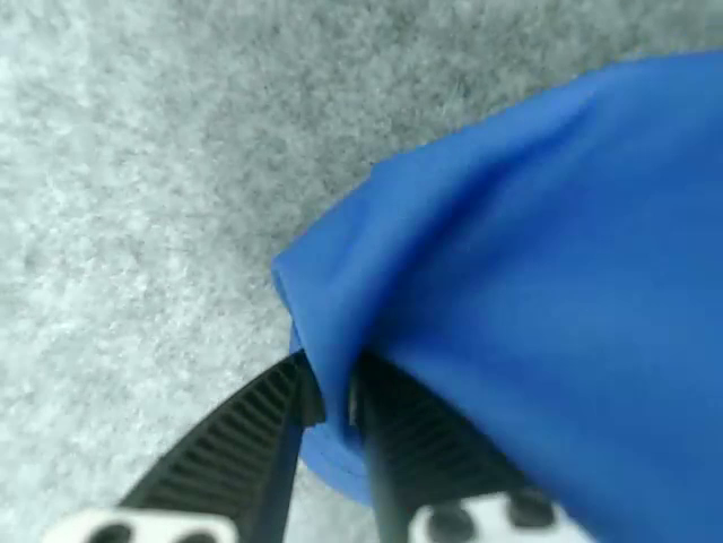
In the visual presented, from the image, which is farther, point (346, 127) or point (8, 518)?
point (8, 518)

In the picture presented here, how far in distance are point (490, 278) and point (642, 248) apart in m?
0.03

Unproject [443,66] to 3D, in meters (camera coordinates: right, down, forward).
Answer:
(0.020, -0.048, 0.120)

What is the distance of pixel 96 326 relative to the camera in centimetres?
14.1

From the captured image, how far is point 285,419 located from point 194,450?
0.02 metres

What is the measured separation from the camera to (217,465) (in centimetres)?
8.9

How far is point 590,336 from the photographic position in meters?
0.12

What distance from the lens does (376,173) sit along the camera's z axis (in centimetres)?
12.5

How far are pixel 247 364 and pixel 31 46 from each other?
3.73 inches

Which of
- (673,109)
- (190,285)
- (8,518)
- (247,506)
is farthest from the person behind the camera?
(8,518)

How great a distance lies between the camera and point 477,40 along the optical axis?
0.387ft

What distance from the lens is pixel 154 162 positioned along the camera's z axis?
0.13m

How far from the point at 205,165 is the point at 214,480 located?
0.08 m

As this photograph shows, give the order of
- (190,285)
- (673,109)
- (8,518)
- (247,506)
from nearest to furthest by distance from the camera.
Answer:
(247,506)
(673,109)
(190,285)
(8,518)

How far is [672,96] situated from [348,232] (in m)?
0.08

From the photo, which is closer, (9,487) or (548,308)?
(548,308)

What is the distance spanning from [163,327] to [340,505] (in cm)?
7.4

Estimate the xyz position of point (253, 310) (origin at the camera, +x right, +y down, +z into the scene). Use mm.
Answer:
(-29, 11, 138)

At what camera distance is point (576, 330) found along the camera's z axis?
120 mm

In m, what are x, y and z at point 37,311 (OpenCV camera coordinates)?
(-0.088, 0.011, 0.140)

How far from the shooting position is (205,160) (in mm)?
127

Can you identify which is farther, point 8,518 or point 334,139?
point 8,518

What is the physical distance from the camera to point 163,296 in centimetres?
13.8
